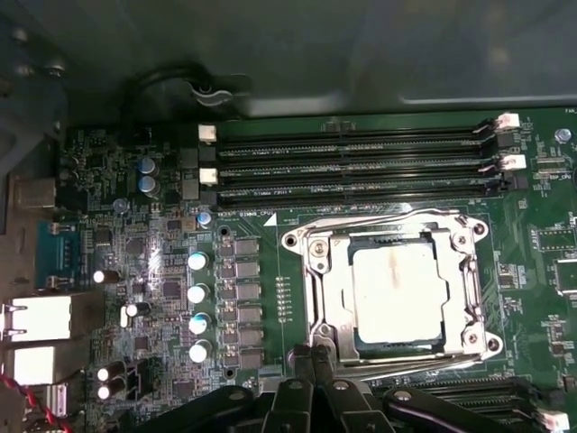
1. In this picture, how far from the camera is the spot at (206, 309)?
around 166 millimeters
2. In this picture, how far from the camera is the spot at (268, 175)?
around 173 millimeters
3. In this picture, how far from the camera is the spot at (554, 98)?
around 181 millimeters
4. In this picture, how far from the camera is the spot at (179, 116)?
around 174 millimeters
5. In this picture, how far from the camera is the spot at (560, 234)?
around 177 millimeters
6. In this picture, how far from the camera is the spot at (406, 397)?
around 102 millimeters
